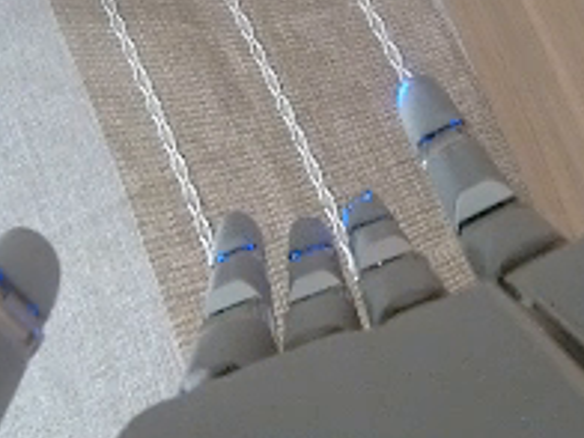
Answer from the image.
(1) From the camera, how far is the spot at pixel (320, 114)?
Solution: approximately 0.584 m
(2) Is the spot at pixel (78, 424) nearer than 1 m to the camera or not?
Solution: yes
